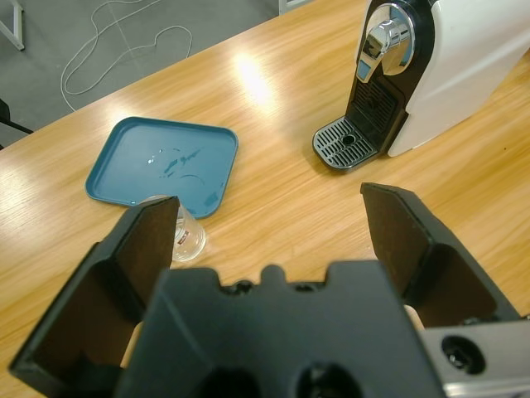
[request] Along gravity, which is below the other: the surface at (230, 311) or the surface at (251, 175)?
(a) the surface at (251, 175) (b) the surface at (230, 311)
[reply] a
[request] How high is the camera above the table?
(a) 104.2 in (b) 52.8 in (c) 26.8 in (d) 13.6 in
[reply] d
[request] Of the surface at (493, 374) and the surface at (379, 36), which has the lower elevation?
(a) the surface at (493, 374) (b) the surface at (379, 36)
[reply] b
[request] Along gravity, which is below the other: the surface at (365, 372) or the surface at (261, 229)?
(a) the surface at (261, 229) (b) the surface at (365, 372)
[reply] a
